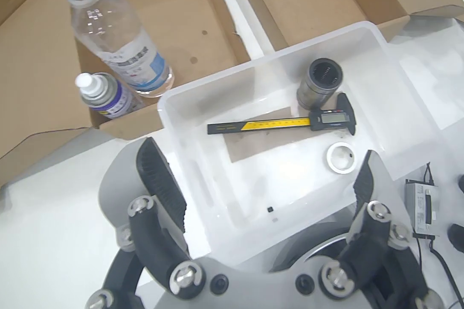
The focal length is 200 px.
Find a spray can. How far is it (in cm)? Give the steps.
Position in the image: (105, 96)
Opposite edges: (94, 110), (118, 81)
Size in the image = sqrt((118 - 94)^2 + (110 - 81)^2) = 38 px
Real size: about 4.2 cm
Distance = focal length * real size / size in the image = 200 * 4.2 / 38 = 22.1 cm
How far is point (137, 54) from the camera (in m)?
0.230
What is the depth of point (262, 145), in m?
0.319
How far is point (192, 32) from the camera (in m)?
0.355
